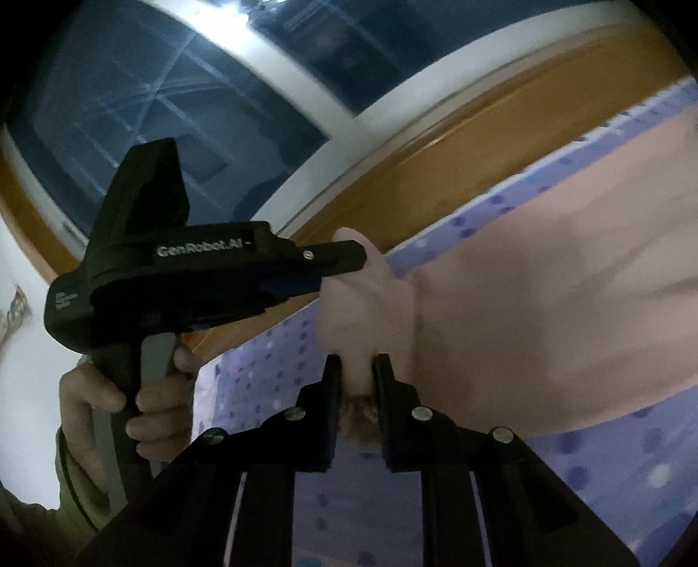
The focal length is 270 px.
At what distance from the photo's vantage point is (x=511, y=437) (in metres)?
0.063

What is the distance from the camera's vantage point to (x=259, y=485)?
5.0 cm

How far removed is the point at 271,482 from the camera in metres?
0.051

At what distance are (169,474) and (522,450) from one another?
9.9 cm

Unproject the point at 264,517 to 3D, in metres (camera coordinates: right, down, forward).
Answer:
(-0.019, 0.049, 0.041)

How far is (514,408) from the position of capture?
0.341ft

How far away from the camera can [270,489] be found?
49 mm

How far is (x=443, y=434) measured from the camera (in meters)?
0.068

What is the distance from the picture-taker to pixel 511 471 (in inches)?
2.00

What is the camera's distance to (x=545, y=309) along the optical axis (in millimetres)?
118

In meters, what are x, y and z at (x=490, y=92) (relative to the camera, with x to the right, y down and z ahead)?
(0.133, -0.195, 0.180)

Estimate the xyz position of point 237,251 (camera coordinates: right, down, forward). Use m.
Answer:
(-0.050, -0.018, 0.109)

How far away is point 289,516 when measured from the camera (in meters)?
0.043
